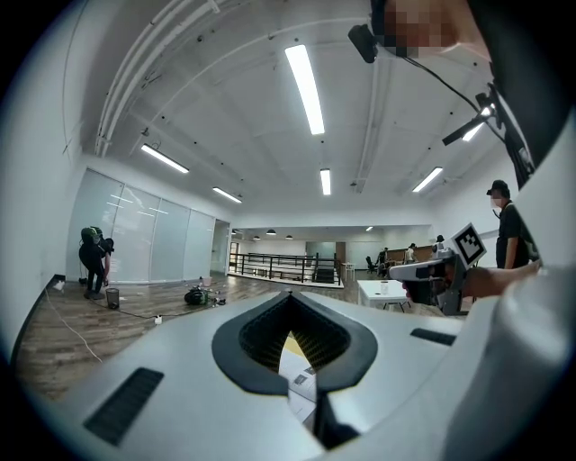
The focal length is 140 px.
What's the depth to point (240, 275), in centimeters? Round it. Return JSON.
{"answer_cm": 538}
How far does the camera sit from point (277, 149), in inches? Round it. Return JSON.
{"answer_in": 129}
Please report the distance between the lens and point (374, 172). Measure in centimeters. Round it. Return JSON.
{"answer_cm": 351}
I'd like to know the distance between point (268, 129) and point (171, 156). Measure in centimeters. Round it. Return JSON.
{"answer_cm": 289}
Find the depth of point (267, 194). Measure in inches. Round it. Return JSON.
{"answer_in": 224}
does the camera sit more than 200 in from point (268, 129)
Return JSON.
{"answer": false}
